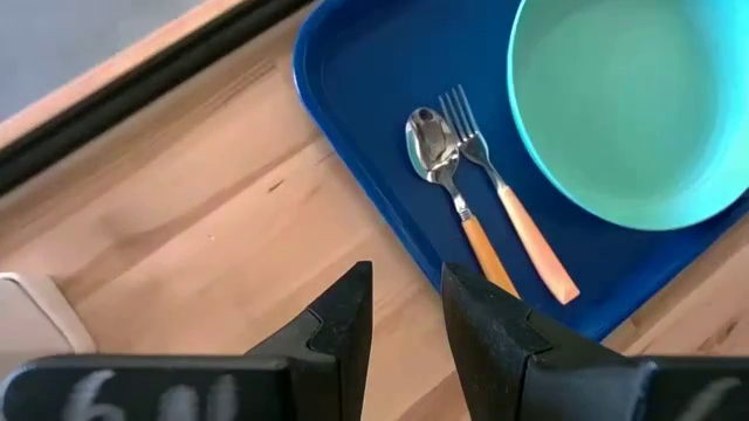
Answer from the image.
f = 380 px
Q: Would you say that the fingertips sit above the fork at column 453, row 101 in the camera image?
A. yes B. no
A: B
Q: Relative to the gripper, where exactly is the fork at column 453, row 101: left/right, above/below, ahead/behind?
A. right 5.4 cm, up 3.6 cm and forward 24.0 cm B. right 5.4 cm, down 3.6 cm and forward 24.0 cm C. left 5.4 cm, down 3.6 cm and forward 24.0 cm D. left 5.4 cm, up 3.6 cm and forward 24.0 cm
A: A
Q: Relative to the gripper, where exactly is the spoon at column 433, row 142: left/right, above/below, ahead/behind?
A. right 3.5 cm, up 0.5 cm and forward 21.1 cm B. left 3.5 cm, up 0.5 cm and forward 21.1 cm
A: A
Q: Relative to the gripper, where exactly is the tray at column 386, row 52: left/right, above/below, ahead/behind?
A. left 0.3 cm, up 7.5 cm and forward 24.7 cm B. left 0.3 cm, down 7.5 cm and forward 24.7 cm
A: A
